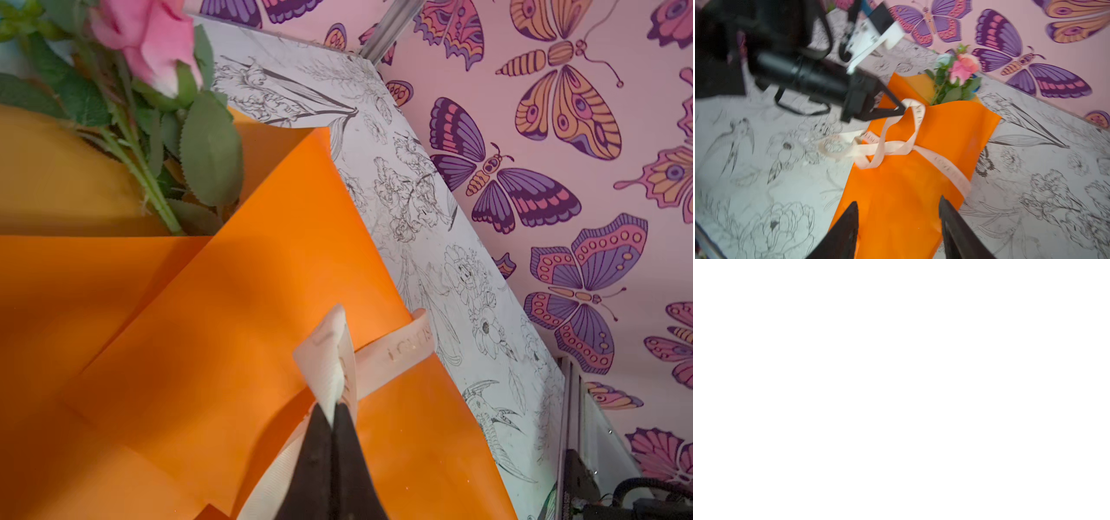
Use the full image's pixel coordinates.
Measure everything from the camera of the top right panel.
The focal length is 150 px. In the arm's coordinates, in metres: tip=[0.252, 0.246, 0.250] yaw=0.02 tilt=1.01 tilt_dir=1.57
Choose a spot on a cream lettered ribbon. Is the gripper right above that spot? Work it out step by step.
Cream lettered ribbon: pixel (948, 170)
Spot straight below the gripper: (894, 215)
Error right in the picture ≈ 0.097 m
Error up in the picture ≈ 0.065 m
Picture right, in the arm's axes = (cos(yaw), sin(yaw)) = (cos(0.02), sin(0.02)) = (1.000, 0.020)
Picture up, in the arm's axes = (-sin(yaw), cos(yaw)) = (-0.020, 1.000)
Move = error right × picture right + error up × picture up = 0.097 × (1.000, 0.020) + 0.065 × (-0.020, 1.000) = (0.096, 0.067) m
Target = tip + move = (0.252, 0.246) + (0.096, 0.067) = (0.348, 0.313) m
Distance to move = √(0.096² + 0.067²) = 0.117 m
Lined up (within 0.02 m)? 0.117 ≥ 0.02, so no
